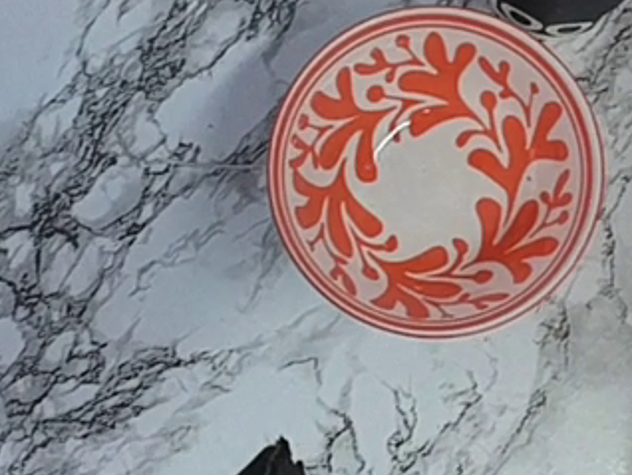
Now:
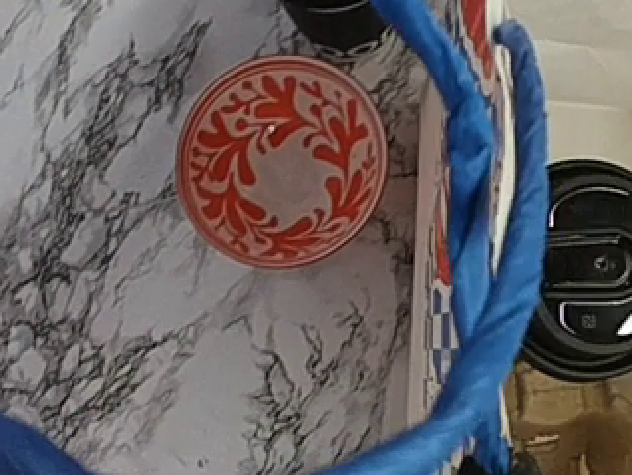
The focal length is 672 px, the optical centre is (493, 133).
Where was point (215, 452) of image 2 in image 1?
out of view
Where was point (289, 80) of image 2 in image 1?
[465, 48]
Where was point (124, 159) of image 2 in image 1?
[188, 96]
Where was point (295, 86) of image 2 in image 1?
[470, 59]
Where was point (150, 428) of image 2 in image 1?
[149, 467]
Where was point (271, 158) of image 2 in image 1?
[405, 150]
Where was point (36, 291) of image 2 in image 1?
[30, 244]
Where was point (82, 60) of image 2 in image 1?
out of view
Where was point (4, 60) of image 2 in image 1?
out of view
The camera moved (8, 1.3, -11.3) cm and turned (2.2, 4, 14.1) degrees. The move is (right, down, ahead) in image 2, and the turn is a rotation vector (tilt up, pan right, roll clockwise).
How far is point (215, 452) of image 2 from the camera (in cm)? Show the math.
Same point in image 1: out of view, so can't triangulate
Depth ≈ 34.0 cm
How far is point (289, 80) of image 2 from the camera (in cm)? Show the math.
Same point in image 1: (465, 48)
Lens distortion: too large to triangulate
Depth ≈ 36.3 cm
